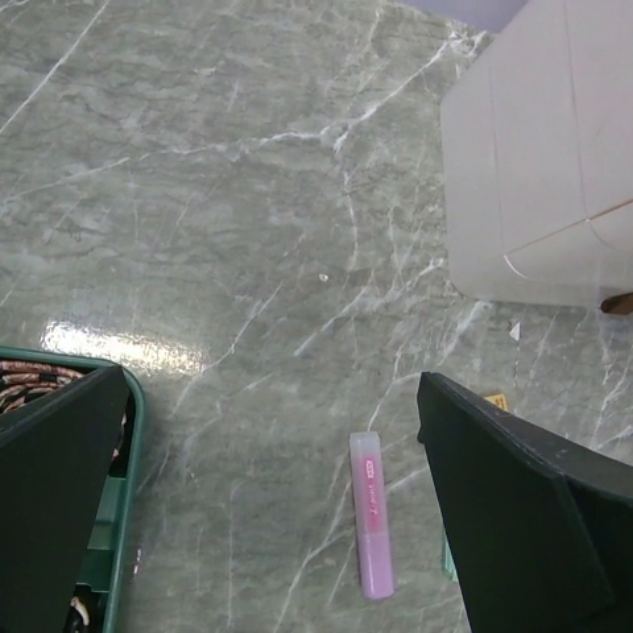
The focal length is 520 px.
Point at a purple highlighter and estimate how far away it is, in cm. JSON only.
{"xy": [364, 445], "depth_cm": 38.8}
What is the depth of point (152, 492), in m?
0.36
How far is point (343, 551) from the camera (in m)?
0.39
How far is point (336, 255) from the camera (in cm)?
41.9
